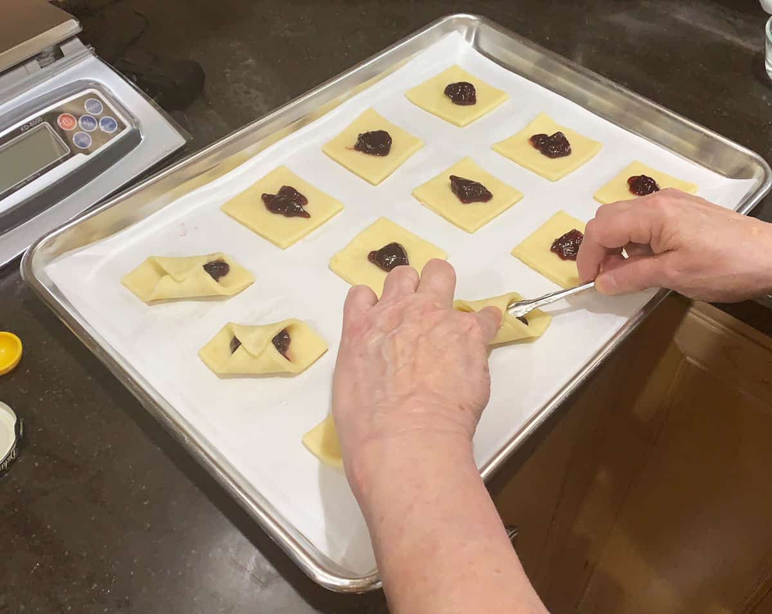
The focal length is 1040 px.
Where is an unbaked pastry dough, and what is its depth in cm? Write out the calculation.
Location: (184, 278)
Endpoints: (120, 281), (251, 276)
Size in pixels = √((251 - 120)² + (281 - 276)²) = 131 px
Actual size ≈ 8.0 cm
Depth = focal length · actual size / size in pixels = 1040 · 8.0 / 131 = 63.5 cm
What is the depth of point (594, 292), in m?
0.63
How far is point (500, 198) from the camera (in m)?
0.69
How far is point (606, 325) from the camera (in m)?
0.62
